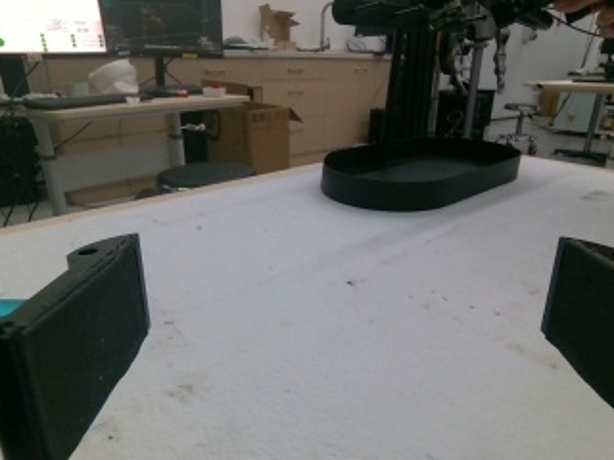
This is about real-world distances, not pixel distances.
Operator: Calculate the distance from pixel (401, 388) to pixel (453, 236).
Robot: The straight-line distance between pixel (401, 388) and pixel (453, 236) is 0.196 meters.
Operator: Next, the distance between pixel (16, 188) and pixel (283, 439).
Robot: The distance from pixel (16, 188) to pixel (283, 439) is 2.752 meters.
Operator: Judging by depth only, is pixel (528, 303) nearer to the viewer than pixel (453, 236)? Write 1 for yes and 0 for no.
Robot: 1
Operator: what is distance between pixel (444, 213) and pixel (528, 303)
Robot: The distance from pixel (444, 213) to pixel (528, 303) is 0.165 meters.
Operator: How far is pixel (16, 188) beyond pixel (444, 213) as seen from the camera?
Robot: From the camera, pixel (16, 188) is more distant than pixel (444, 213) by 1.935 meters.
Operator: If I'm looking through this camera, how far away is pixel (401, 388)?
Robot: In camera coordinates, pixel (401, 388) has a depth of 0.186 meters.
